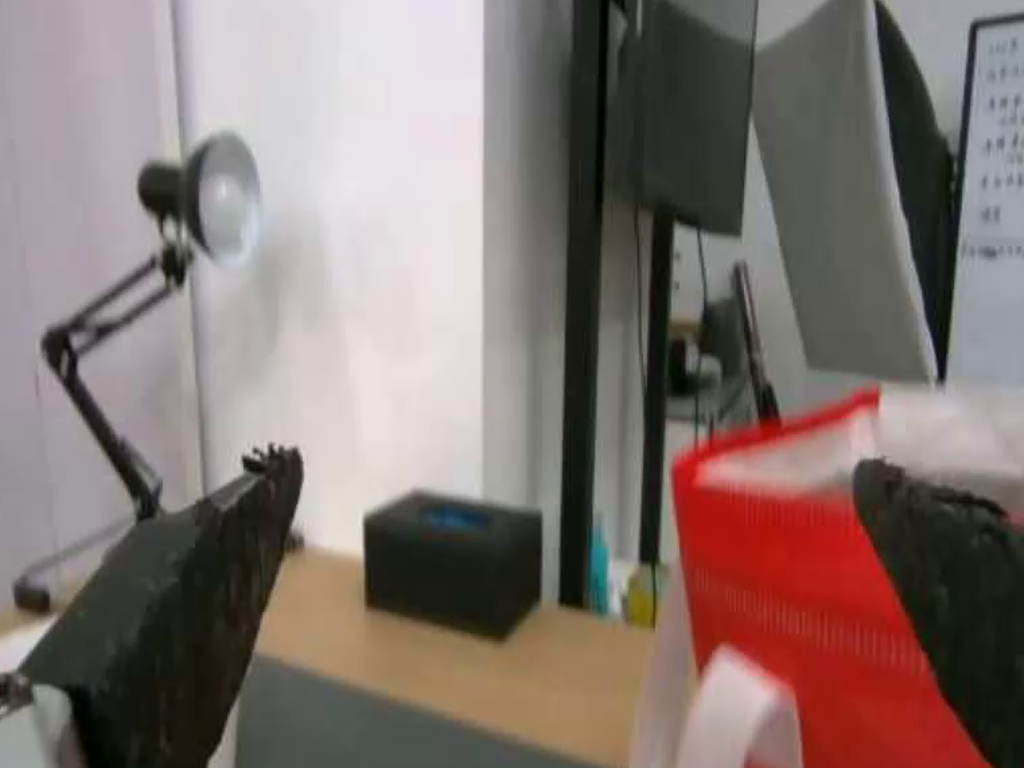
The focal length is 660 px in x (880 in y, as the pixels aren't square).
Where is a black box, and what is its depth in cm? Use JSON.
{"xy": [448, 561], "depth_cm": 78.5}
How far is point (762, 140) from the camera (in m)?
1.826
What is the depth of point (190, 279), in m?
1.065
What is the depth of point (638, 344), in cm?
148.2
